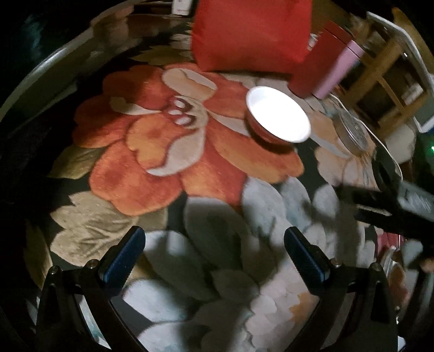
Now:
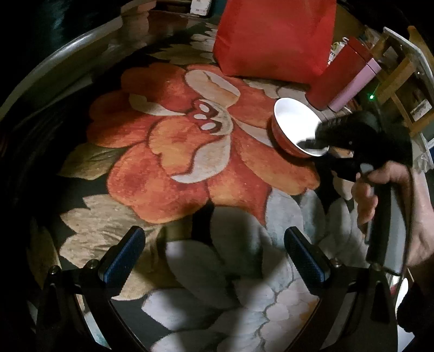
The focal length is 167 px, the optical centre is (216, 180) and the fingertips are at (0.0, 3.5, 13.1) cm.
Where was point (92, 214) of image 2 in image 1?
[77, 210]
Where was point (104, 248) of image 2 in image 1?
[89, 241]
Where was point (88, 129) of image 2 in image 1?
[73, 132]
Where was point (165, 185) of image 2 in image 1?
[141, 179]
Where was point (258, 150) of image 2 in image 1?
[234, 140]
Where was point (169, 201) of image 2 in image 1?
[145, 193]
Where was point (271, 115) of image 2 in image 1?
[247, 106]
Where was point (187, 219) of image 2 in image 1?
[162, 210]
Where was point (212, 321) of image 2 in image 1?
[193, 313]
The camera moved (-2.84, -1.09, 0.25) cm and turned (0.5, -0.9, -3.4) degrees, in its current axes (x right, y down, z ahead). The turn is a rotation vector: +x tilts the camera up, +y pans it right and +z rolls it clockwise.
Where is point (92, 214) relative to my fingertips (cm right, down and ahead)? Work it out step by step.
Same point in image 1: (77, 210)
Lens distortion: too large to triangulate
Estimated depth: about 15.0 cm
Right of the camera: about -14.2 cm
Down from the camera: about 3.9 cm
Offset = (right, down, depth) - fingertips = (-14.2, 3.9, 15.0) - (0.0, 3.5, 13.1) = (-14.2, 0.4, 1.9) cm
Between the fingers? no
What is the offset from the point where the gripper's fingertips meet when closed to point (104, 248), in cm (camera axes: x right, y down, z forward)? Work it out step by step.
Same point in image 1: (89, 241)
Lens distortion: too large to triangulate
Estimated depth: about 14.2 cm
Right of the camera: about -12.2 cm
Down from the camera: about 7.4 cm
Offset = (right, down, depth) - fingertips = (-12.2, 7.4, 14.2) - (0.0, 3.5, 13.1) = (-12.2, 3.9, 1.1) cm
Between the fingers? no
